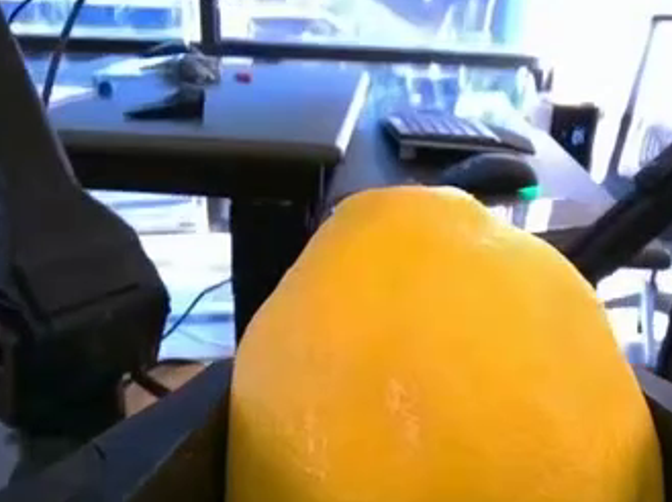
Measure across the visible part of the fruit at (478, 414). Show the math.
Actual span ≈ 5.3 cm
Edge pixels: (231, 414), (648, 414)
Span in pixels = 648 - 231 = 417 px
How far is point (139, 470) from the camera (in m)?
0.068
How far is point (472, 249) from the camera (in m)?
0.084
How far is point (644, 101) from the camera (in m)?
2.358
